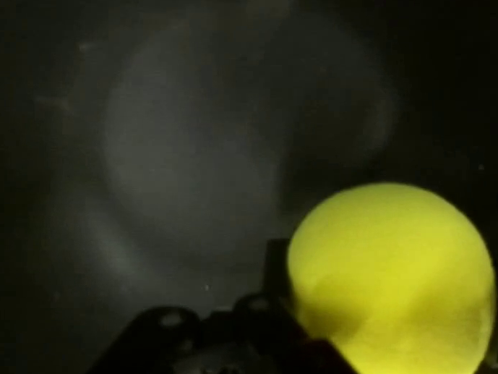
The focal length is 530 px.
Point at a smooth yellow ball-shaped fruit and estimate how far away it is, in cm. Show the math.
Position in the image: (388, 257)
Opposite edges: (293, 288), (494, 288)
Size in the image = 494 - 293 = 201 px
Physical size: about 5.0 cm
Distance from the camera = focal length * physical size / size in the image = 530 * 5.0 / 201 = 13.2 cm
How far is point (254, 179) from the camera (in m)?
0.174
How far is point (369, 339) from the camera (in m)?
0.130
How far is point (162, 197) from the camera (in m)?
0.175
